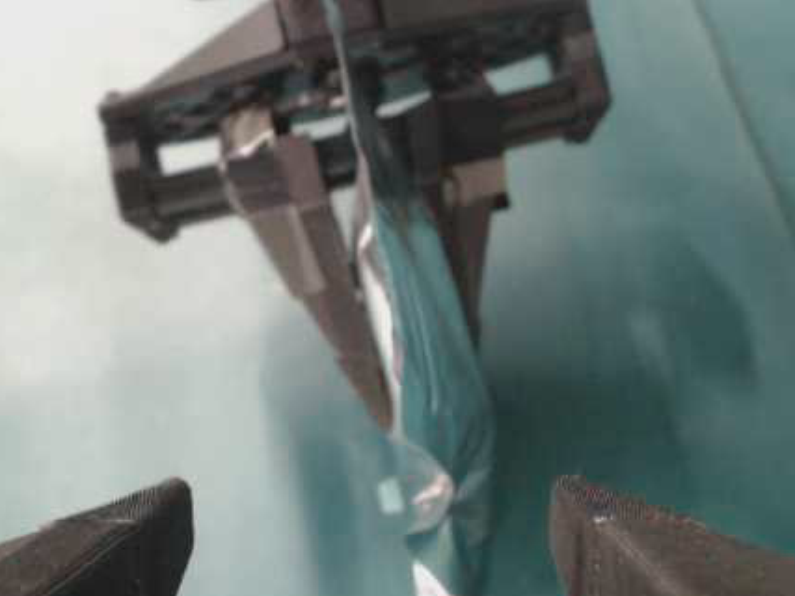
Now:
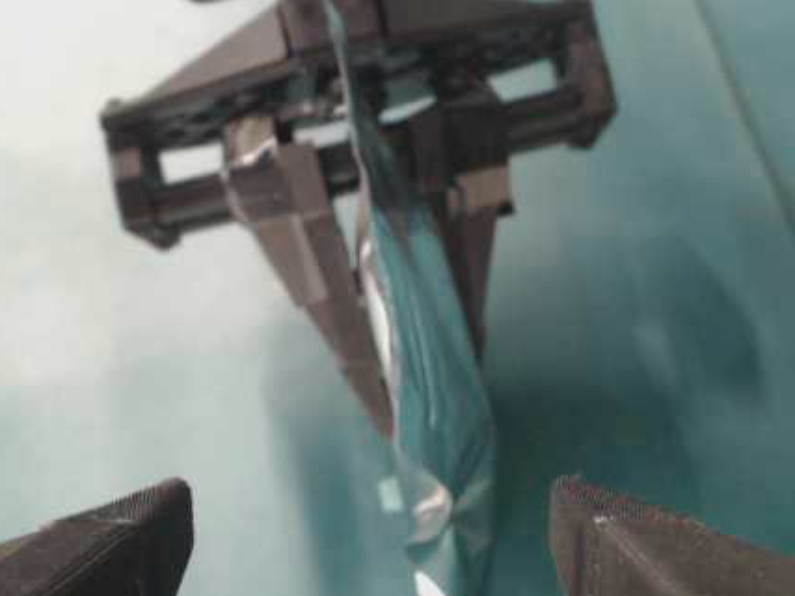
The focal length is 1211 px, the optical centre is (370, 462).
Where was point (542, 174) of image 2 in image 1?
[538, 168]
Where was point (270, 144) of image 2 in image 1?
[268, 136]
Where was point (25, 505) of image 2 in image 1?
[25, 505]
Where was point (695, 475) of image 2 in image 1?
[693, 474]
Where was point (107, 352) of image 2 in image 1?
[106, 352]
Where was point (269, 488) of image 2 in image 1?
[268, 488]
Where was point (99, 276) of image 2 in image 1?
[99, 276]
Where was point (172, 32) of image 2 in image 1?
[170, 33]
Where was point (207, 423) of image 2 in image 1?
[207, 423]
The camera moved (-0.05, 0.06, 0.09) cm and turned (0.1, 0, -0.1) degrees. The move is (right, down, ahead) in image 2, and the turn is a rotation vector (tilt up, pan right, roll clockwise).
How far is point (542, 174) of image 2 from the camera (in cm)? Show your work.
In image 1: (538, 168)
Lens distortion: small
Without the rotation = (538, 168) rotated by (-0.1, 0, 0.1) degrees = (538, 171)
Shift in x = 538 - 542 = -4 px, too small to triangulate
Estimated depth ≈ 44.7 cm
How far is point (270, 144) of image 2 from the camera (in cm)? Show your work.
In image 1: (268, 136)
Lens distortion: small
Without the rotation = (268, 136) rotated by (-0.1, 0, 0.1) degrees = (269, 138)
Shift in y = 138 - 144 = -6 px, too small to triangulate
Estimated depth ≈ 32.3 cm
